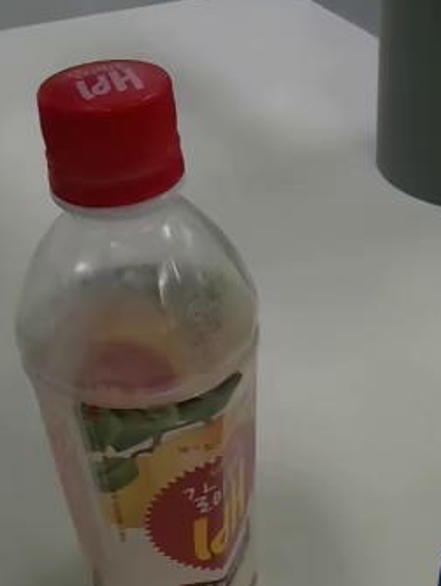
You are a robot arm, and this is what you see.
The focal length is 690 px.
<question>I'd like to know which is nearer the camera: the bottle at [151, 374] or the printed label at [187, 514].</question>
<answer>the bottle</answer>
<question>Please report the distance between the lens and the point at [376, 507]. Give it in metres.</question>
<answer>about 0.311 metres</answer>
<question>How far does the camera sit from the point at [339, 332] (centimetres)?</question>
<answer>about 41.5 centimetres</answer>
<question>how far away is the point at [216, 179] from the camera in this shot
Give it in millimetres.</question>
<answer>about 576 millimetres</answer>
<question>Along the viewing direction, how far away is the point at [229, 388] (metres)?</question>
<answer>about 0.182 metres</answer>
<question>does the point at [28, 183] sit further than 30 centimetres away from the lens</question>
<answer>yes</answer>
